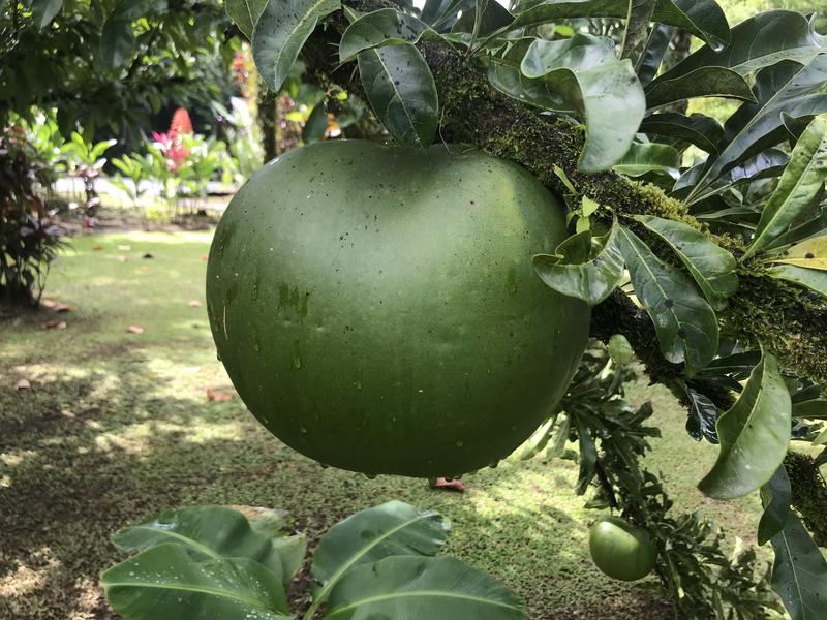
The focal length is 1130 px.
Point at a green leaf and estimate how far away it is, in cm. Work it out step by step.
Pixel: (203, 535)
Endpoints: (114, 535), (271, 544)
Size in pixels = sqrt((271 - 114)**2 + (544 - 535)**2) = 157 px
Real size ~ 17.0 cm
Distance from the camera = focal length * real size / size in pixels = 1130 * 17.0 / 157 = 122.4 cm
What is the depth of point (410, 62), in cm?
80.9
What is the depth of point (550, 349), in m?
0.84
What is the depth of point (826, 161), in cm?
79.0
